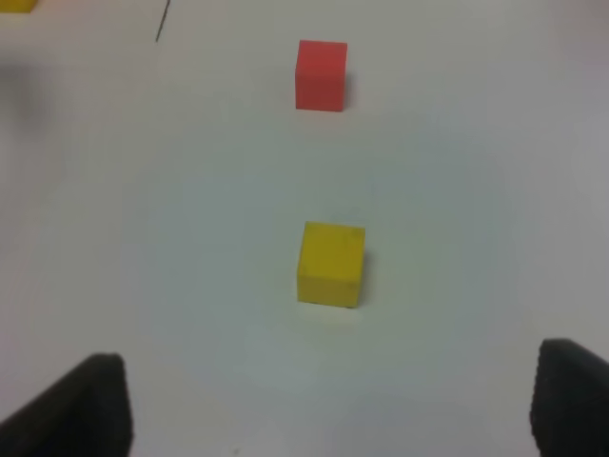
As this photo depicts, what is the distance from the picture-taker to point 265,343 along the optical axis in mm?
370

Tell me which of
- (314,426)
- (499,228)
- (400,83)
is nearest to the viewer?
(314,426)

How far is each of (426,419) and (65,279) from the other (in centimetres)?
25.7

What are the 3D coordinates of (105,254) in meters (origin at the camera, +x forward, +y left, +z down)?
(0.413, 0.141, 0.016)

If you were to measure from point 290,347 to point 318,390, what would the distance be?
0.033m

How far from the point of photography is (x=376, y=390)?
1.150 ft

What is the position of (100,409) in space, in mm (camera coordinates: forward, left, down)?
(104, 36, 32)

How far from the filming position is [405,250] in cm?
40.9

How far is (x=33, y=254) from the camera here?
1.357ft

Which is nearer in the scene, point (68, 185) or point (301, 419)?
point (301, 419)

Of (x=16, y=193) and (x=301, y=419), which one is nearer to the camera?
(x=301, y=419)

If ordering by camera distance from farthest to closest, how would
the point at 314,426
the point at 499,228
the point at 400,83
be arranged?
the point at 400,83 > the point at 499,228 > the point at 314,426

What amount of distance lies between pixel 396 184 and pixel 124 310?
0.723ft

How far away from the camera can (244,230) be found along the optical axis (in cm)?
42.3

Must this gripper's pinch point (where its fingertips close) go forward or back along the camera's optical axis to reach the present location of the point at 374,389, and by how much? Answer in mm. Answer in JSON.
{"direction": "forward", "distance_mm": 231}

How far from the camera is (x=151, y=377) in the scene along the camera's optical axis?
358 millimetres

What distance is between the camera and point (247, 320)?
380 millimetres

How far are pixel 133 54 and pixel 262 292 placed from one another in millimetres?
289

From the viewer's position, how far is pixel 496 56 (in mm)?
528

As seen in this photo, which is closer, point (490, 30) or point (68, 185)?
point (68, 185)

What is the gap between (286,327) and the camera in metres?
0.376

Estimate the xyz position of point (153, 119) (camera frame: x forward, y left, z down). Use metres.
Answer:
(0.493, 0.127, -0.096)

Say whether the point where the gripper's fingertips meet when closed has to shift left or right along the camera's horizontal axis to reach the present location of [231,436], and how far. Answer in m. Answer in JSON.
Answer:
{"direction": "left", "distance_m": 0.046}

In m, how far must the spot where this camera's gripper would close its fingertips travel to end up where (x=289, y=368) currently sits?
0.246

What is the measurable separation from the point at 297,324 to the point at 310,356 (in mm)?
24

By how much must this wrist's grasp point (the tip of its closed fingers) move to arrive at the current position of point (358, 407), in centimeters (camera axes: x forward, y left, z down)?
(22.5, -2.9, 7.4)

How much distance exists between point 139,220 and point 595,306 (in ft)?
1.059
